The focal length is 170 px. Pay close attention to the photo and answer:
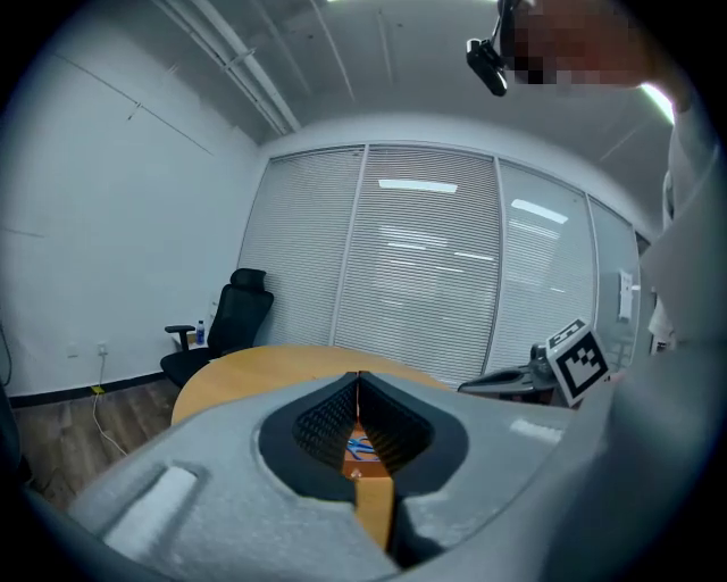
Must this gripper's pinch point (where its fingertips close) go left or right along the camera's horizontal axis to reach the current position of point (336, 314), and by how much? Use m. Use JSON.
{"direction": "left", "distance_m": 0.191}

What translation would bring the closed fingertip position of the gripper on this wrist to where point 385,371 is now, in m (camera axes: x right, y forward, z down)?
(0.112, 0.715, 0.367)

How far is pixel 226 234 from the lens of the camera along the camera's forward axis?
145.4cm

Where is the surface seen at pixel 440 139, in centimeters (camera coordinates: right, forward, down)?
(68.5, 114.5, -132.0)

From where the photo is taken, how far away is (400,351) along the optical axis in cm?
113.1

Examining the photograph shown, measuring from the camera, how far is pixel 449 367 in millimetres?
1054

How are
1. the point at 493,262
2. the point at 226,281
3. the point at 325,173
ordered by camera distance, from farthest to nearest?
the point at 226,281 → the point at 325,173 → the point at 493,262

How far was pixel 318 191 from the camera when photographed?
4.462ft

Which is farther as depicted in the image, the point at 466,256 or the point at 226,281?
the point at 226,281

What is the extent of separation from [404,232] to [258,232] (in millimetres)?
1354

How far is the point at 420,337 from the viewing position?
1110 mm

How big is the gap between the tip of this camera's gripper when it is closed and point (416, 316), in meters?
1.086

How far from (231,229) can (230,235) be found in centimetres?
7.5

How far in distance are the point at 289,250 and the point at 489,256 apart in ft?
5.113

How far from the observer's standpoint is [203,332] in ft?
3.784

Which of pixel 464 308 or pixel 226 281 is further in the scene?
pixel 226 281

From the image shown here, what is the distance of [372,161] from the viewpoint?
1.268m

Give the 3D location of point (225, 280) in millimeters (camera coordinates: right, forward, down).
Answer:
(-1417, 1507, -93)

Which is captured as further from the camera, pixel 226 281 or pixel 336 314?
pixel 226 281

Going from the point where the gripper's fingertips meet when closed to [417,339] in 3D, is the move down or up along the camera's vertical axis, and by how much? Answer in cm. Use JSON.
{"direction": "down", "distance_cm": 28.9}

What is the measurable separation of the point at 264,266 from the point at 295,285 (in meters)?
0.404

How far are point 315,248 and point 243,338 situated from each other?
2.981 feet

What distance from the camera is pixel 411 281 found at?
1147 mm

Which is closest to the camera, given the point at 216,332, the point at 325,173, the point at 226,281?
the point at 216,332

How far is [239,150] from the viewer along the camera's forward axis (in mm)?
1341

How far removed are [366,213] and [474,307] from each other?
3.400 ft

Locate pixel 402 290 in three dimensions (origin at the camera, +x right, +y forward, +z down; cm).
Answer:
(27.7, 115.6, 0.9)
